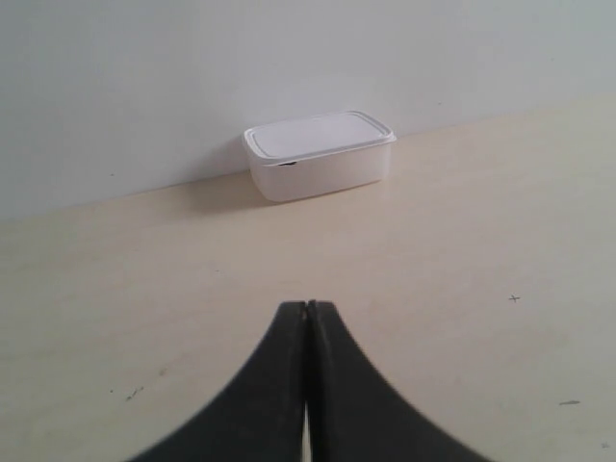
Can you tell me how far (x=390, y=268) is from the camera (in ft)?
1.498

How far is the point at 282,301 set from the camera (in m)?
0.427

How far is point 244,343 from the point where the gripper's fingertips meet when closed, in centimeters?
28.4

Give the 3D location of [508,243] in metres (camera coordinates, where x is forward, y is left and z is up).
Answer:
(0.473, -0.201, -0.034)

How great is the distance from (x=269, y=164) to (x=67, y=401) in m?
0.311

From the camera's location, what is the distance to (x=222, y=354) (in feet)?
1.242

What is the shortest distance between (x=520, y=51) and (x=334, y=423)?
79.6 cm

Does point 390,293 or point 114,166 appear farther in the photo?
point 114,166

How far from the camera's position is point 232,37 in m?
0.597

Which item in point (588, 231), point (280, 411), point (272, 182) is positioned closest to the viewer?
point (280, 411)

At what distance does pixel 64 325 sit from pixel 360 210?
0.326 metres

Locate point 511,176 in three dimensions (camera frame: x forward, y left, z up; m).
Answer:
(0.600, -0.258, 0.042)

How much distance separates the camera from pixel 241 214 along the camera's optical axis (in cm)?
57.8

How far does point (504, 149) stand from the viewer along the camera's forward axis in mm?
672

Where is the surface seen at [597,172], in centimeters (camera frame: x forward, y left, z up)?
(58.6, -35.6, 4.5)

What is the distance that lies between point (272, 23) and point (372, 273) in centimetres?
35.1

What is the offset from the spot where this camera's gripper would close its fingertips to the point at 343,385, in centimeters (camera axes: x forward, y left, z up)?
(-4.1, -0.4, 0.3)

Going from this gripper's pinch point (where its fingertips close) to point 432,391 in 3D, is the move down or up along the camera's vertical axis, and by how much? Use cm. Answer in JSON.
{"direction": "down", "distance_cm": 9.4}

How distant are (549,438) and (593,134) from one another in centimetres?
53.8

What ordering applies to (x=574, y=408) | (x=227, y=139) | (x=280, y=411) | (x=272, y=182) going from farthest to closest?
(x=227, y=139) > (x=272, y=182) > (x=574, y=408) > (x=280, y=411)

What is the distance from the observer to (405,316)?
1.301 feet

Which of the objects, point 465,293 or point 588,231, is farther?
point 588,231

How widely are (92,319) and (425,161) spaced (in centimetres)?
46.0

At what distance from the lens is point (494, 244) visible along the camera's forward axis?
1.555ft

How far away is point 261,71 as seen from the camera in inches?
24.82

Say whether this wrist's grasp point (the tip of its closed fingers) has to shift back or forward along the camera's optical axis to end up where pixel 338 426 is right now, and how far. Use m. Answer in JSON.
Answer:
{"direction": "back", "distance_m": 0.051}

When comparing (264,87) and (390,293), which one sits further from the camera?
(264,87)
